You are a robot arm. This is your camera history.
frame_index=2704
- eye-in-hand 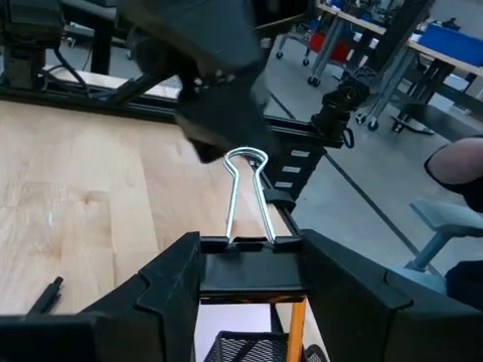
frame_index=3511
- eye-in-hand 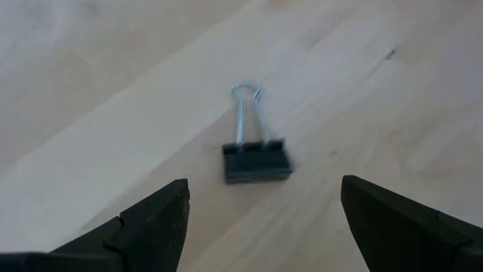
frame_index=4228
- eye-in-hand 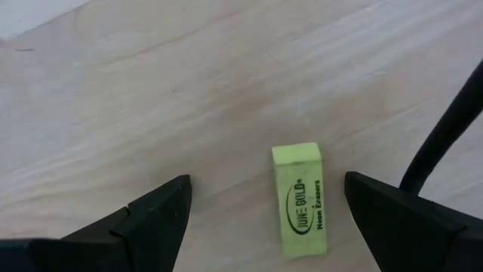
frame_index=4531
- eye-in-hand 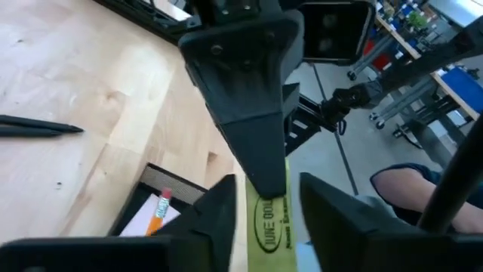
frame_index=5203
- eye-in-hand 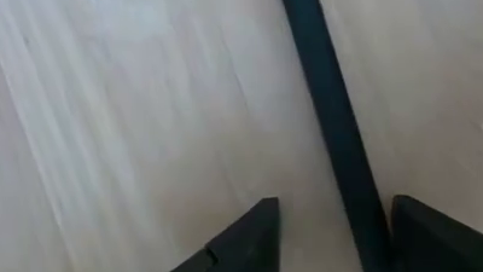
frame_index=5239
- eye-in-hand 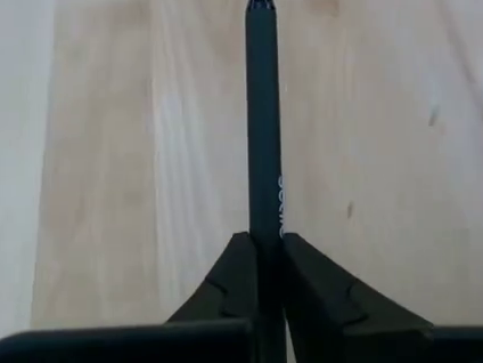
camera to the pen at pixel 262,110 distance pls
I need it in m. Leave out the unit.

0.10

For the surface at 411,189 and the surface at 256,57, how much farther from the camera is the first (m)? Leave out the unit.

0.04

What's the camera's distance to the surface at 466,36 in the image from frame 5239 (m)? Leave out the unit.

0.17

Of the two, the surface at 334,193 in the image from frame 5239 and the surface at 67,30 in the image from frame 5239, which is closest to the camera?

surface at 334,193 in the image from frame 5239

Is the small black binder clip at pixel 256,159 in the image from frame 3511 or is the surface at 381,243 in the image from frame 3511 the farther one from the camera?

small black binder clip at pixel 256,159 in the image from frame 3511

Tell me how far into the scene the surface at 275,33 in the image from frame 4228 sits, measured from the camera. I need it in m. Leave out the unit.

0.10

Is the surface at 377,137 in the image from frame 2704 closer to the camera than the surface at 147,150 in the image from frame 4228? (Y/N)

N.

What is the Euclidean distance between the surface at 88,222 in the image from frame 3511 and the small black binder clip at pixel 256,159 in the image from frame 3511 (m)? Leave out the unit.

0.09

